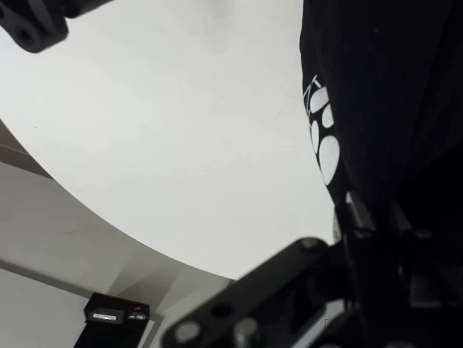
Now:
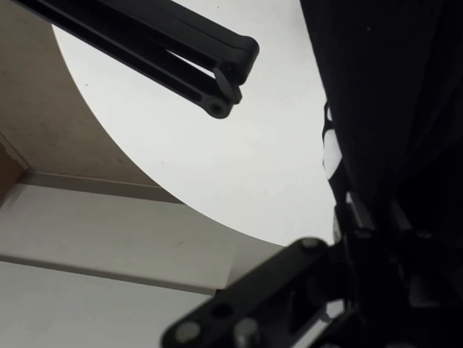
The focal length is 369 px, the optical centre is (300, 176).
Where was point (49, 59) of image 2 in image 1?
out of view
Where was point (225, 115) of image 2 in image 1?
[39, 49]
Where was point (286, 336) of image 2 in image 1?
on the gripper
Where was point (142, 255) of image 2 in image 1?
[20, 238]
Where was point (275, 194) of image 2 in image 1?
[164, 192]
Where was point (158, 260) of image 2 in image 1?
[38, 247]
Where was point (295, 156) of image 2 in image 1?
[191, 154]
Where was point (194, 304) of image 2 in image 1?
[65, 305]
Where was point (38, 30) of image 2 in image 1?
out of view
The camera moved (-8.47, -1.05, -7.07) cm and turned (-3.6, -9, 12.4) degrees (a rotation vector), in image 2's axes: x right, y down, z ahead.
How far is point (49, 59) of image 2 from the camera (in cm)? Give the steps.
Match in image 1: out of view, so can't triangulate
Depth by eye ~ 165.2 cm
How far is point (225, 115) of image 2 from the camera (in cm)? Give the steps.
Match in image 1: (39, 49)
Lens distortion: small
Corrected for the turn = (39, 49) rotated by (3.6, 9, -12.4) degrees = (93, 85)
Parallax in x = 93 - 225 = -132 px
Pixels from centre = 93 - 300 = -207 px
Depth = (focal length * move right - pixels from centre * move ahead) / parallax = (369 * (-8.47) - (-207) * (-7.07)) / (-132) = (-3125.43 - 1463.49) / (-132) = -4588.92 / (-132) = 34.8 cm
